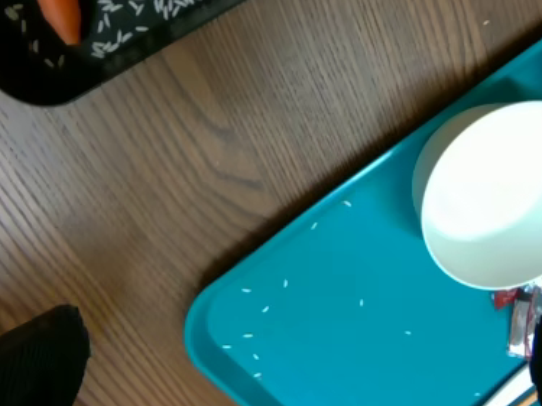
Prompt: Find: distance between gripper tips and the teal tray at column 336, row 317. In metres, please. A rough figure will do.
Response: Around 0.25 m.

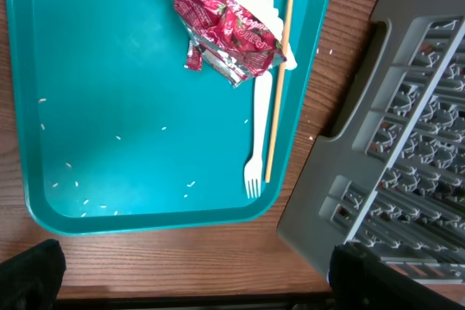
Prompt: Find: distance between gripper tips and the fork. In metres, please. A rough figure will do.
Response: Around 0.26 m.

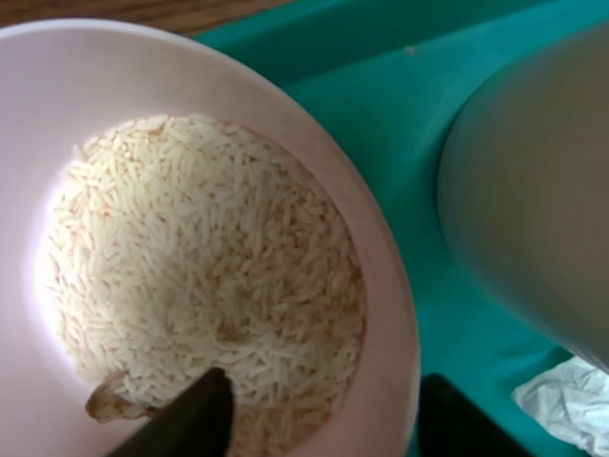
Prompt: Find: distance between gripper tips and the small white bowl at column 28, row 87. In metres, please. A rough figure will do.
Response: Around 0.09 m.

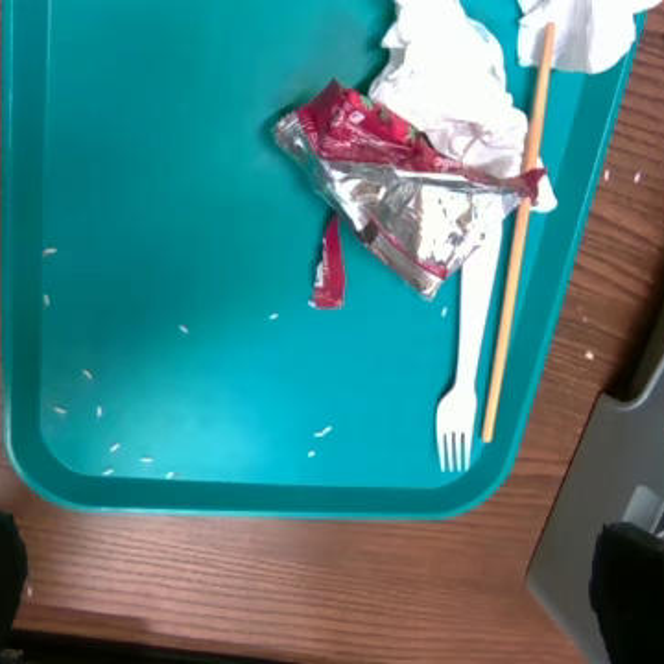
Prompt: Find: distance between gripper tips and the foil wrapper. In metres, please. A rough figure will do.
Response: Around 0.23 m.

